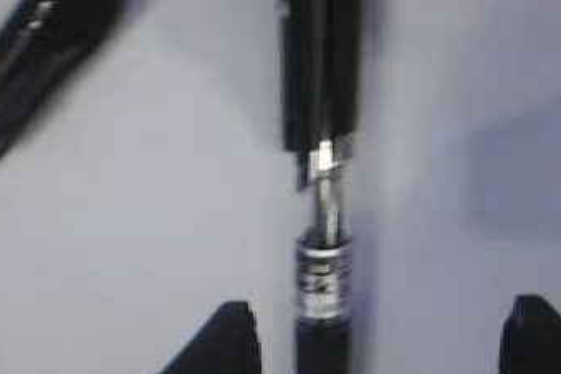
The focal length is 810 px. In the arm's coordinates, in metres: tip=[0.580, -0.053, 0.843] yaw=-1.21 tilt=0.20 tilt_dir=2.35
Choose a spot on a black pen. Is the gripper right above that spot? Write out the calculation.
Black pen: at (321, 283)
Where the gripper would land: (409, 178)
Gap right in the image ≈ -0.015 m
Gap up in the image ≈ -0.020 m
Image right, in the arm's axes = (cos(yaw), sin(yaw)) = (cos(-1.21), sin(-1.21)) = (0.353, -0.936)
Image up, in the arm's axes = (-sin(yaw), cos(yaw)) = (0.936, 0.353)
Move = gap right × image right + gap up × image up = -0.015 × (0.353, -0.936) + (-0.020) × (0.936, 0.353) = (-0.024, 0.007) m
Target = tip + move = (0.580, -0.053) + (-0.024, 0.007) = (0.556, -0.046) m
Distance to move = √((-0.024)² + 0.007²) = 0.025 m
Lined up (within 0.02 m)? 0.025 ≥ 0.02, so no
